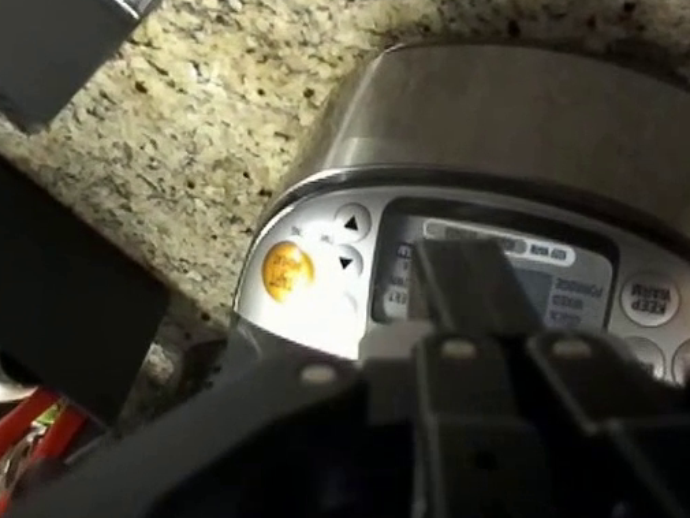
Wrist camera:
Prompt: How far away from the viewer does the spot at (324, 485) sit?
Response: It's roughly 12.3 centimetres from the lens.

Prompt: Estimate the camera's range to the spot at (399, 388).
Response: Roughly 13.0 centimetres from the viewpoint.

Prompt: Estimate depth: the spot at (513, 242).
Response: The camera is 37.0 centimetres from the spot at (513, 242).

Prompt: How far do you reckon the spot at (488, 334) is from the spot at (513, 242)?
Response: Best guess: 23.6 centimetres.

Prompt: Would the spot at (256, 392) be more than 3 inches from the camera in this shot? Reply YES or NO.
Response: YES.

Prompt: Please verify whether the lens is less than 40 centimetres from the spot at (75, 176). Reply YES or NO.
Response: NO.

